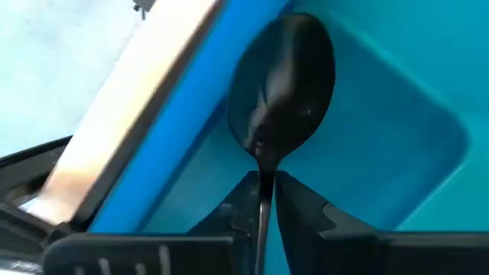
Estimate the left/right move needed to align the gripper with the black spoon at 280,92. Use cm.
right by 0.2 centimeters
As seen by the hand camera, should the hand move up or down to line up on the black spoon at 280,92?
up
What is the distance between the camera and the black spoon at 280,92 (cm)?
8.7 centimeters
